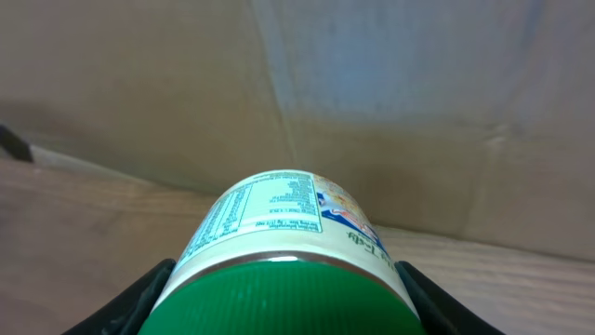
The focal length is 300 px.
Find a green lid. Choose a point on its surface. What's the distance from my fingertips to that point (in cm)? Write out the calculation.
Where the fingertips would meet: at (294, 277), depth ≈ 9.5 cm
Green lid: at (296, 297), depth ≈ 6.0 cm
Forward = object depth - fingertip depth = 6.0 - 9.5 = -3.5 cm
Right of the fingertips ≈ 0.0 cm
Down from the fingertips ≈ -0.9 cm
Distance = sqrt(forward^2 + right^2 + down^2) = sqrt((-3.5)^2 + 0.0^2 + (-0.9)^2) = 3.6 cm
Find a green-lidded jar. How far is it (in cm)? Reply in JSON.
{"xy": [284, 271], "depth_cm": 6.5}
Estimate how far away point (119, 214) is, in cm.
36.9
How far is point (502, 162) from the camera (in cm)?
19.1
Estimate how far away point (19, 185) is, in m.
0.462
